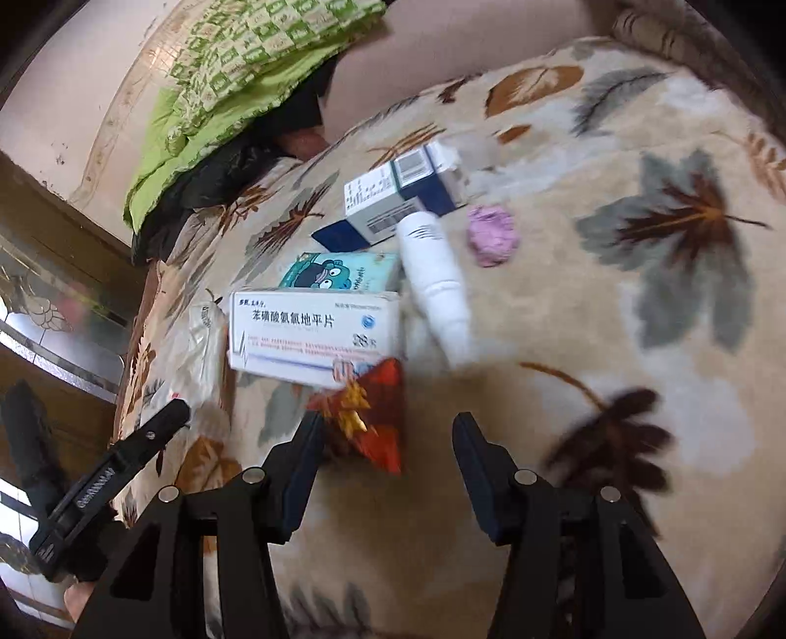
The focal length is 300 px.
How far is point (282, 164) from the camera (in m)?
0.456
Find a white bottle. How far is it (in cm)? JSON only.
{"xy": [436, 290], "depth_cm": 14.1}
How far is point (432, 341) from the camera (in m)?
0.155
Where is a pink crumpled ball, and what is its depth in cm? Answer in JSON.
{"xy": [491, 236], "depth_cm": 14.4}
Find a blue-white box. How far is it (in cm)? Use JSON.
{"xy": [403, 192], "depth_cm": 17.1}
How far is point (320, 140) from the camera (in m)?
0.430
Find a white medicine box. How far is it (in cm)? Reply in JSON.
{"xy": [314, 334], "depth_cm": 15.2}
